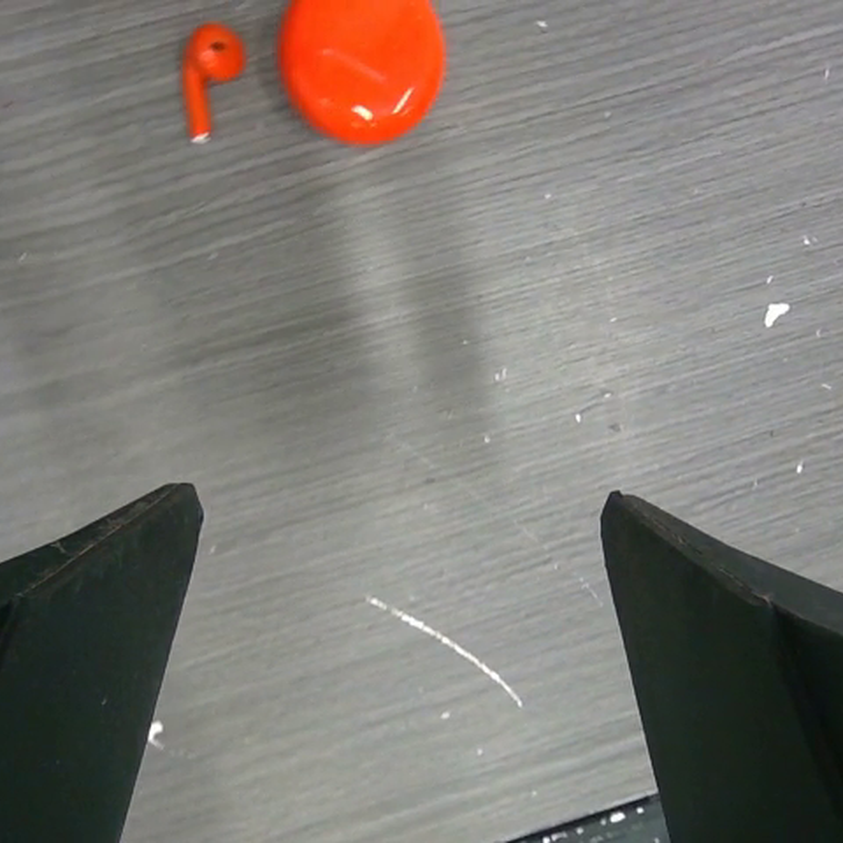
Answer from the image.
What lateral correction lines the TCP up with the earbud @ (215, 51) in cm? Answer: Probably 5.4 centimetres left.
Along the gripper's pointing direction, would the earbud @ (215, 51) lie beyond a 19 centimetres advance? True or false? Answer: False
